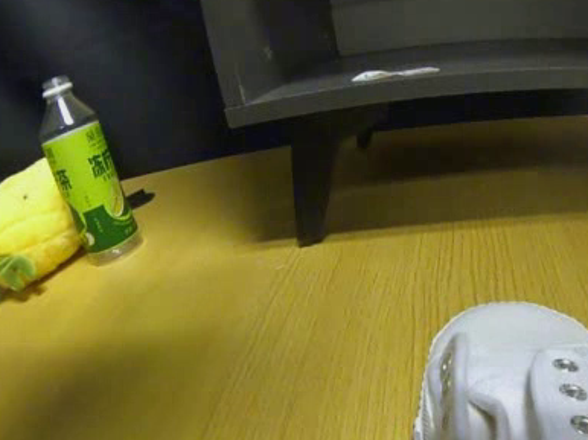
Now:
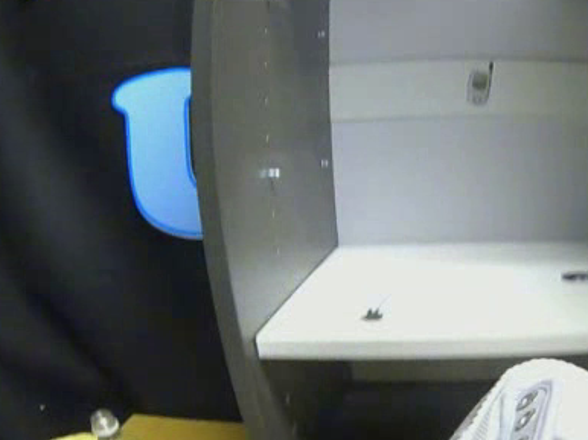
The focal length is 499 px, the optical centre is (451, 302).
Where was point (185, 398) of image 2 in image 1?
[164, 153]
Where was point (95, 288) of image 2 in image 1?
[78, 60]
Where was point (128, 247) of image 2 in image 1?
[112, 11]
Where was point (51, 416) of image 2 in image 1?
hidden
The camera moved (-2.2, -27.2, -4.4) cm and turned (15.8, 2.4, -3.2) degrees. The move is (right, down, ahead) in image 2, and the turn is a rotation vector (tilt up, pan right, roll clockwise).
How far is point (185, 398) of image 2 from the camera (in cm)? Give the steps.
In image 1: (164, 153)
Lens distortion: too large to triangulate
Depth ≈ 69.2 cm
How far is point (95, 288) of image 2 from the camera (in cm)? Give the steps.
In image 1: (78, 60)
Lens distortion: too large to triangulate
Depth ≈ 61.5 cm
